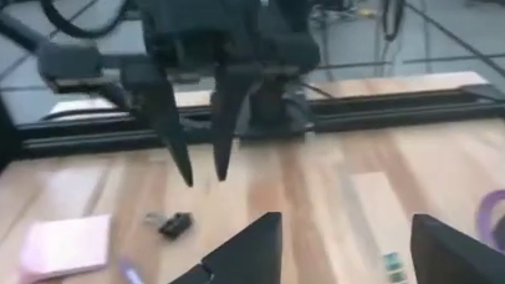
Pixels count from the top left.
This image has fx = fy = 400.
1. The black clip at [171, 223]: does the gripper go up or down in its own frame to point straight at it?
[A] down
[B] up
A
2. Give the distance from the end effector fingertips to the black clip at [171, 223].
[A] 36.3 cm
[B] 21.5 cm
A
